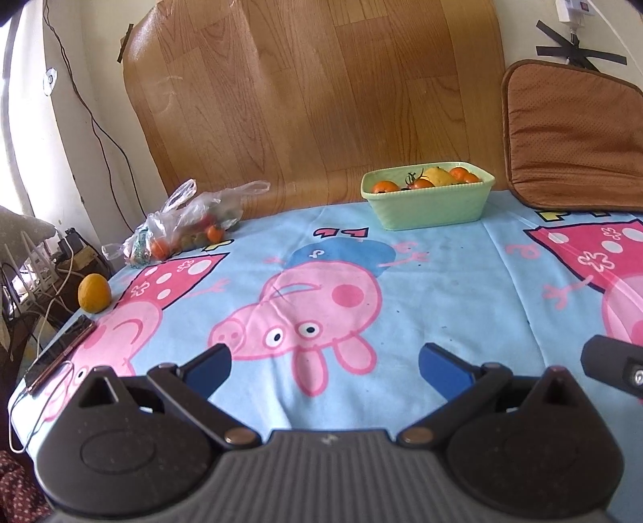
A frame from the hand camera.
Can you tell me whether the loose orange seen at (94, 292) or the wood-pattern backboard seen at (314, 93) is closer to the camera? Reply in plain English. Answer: Pretty sure it's the loose orange.
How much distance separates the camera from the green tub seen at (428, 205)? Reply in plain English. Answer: Roughly 33.0 cm.
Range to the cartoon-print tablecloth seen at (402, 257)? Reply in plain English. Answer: Looks like 30.4 cm.
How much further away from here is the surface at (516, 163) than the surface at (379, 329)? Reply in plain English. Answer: 19.0 cm.
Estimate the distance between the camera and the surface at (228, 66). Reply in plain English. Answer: The camera is 44.4 cm from the surface at (228, 66).
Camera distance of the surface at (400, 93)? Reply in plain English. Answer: About 41.9 cm.
